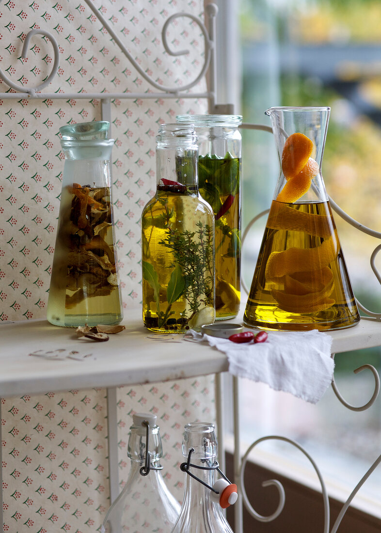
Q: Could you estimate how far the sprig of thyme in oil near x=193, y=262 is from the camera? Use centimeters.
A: 94.2 cm.
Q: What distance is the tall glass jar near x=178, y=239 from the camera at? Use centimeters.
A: 93.8 cm.
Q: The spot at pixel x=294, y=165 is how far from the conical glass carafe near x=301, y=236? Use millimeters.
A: 79 mm.
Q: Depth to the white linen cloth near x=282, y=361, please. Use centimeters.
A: 85.9 cm.
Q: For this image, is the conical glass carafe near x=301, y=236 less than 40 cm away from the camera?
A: No.
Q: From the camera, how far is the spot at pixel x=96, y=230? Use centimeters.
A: 96.4 cm.
